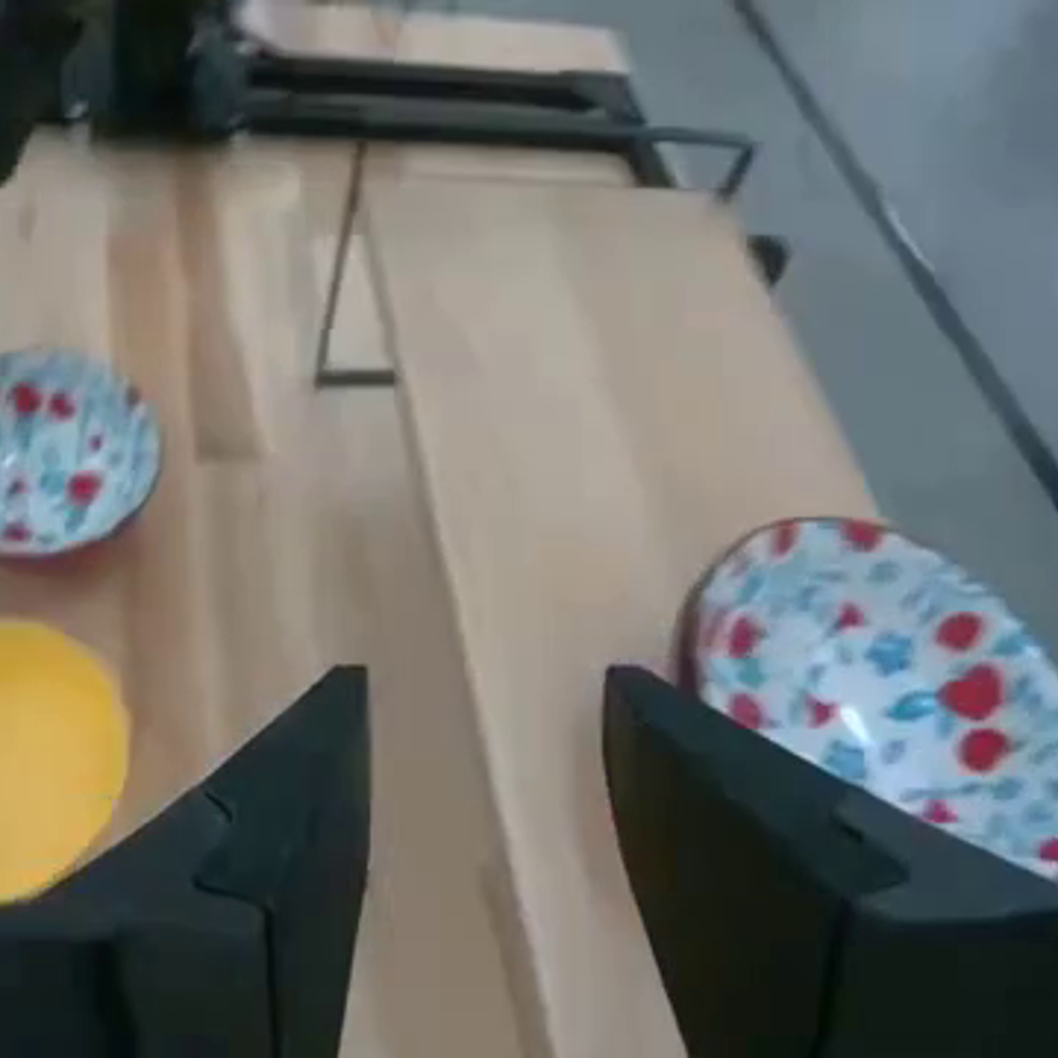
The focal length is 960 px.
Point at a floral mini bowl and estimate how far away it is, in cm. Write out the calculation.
Position in the image: (30, 436)
Edge pixels: (27, 351), (27, 553)
Size in the image = 553 - 351 = 202 px
Physical size ~ 10.2 cm
Depth = focal length * physical size / size in the image = 960 * 10.2 / 202 = 48.5 cm
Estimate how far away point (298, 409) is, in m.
0.559
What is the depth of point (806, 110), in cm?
249.7
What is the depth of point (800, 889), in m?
0.063
